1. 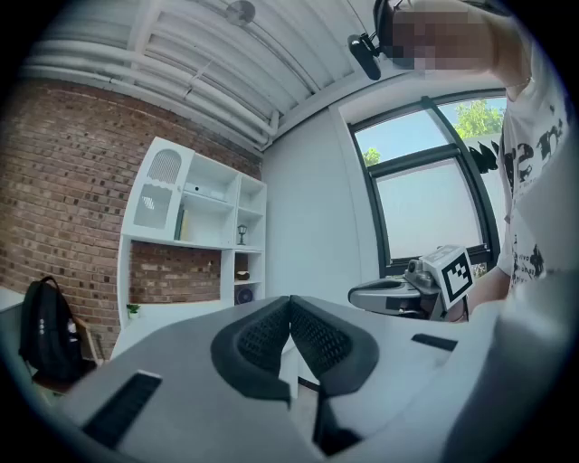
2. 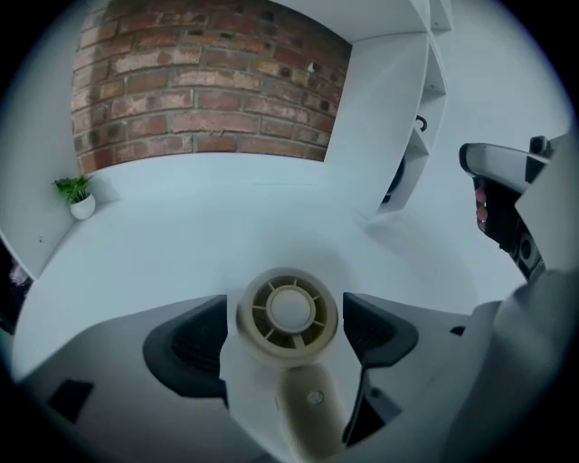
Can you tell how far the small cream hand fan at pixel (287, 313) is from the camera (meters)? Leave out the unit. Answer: 0.079
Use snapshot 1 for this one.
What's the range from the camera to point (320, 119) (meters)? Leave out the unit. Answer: 1.233
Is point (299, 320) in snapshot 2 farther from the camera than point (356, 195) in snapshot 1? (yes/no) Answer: no
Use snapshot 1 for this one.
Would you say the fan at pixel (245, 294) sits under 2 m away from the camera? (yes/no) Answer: yes
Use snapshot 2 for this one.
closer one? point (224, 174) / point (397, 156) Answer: point (397, 156)
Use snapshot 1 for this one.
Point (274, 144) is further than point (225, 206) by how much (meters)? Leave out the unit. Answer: 0.618
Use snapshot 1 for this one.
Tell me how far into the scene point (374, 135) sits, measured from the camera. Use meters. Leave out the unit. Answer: 1.070
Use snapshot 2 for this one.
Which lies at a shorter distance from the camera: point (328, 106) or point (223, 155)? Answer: point (223, 155)
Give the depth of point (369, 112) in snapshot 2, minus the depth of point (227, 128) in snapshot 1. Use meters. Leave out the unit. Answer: -0.995
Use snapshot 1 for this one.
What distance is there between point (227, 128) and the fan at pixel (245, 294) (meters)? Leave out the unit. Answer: 1.727
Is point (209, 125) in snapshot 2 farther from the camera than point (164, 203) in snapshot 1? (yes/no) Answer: no
